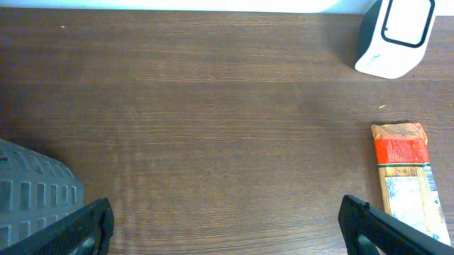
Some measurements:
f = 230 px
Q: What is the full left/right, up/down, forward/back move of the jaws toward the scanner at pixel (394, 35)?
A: 0.270m right, 0.044m up and 0.330m forward.
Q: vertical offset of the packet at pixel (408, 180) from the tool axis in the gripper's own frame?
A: 0.156m down.
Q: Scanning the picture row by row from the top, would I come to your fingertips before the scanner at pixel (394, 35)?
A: No.
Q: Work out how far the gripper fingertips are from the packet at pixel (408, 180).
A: 0.384m.
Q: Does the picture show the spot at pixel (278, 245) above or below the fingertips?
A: Below.
